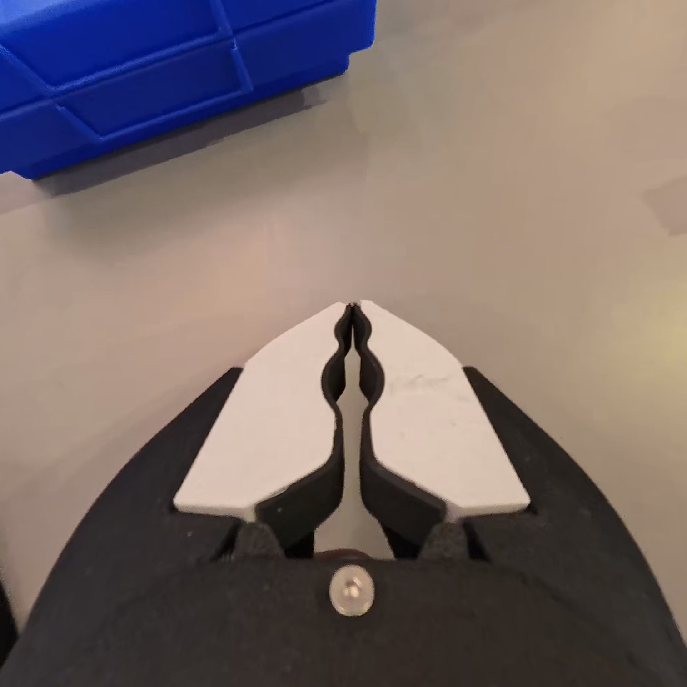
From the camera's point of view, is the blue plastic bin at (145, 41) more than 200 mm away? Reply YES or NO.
NO
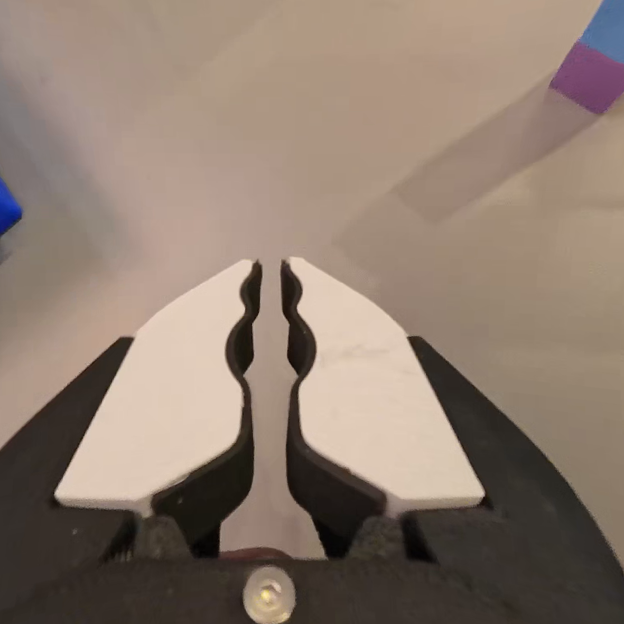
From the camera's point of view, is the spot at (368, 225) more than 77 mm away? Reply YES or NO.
YES
